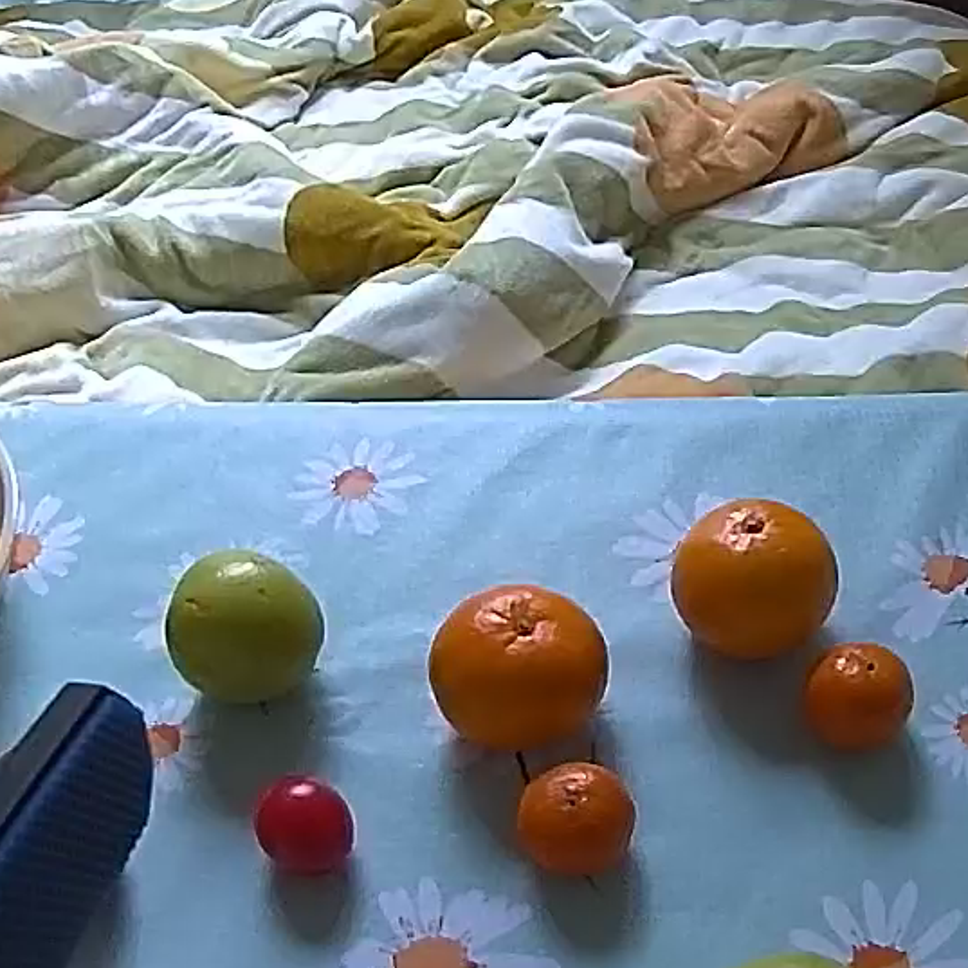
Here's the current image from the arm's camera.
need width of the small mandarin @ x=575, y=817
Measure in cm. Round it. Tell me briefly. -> 4 cm, roughly.
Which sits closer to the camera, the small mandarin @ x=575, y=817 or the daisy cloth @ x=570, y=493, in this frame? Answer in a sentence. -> It looks like the small mandarin is nearer.
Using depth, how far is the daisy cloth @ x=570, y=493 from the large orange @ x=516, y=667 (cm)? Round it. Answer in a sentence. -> It comes to 13 cm.
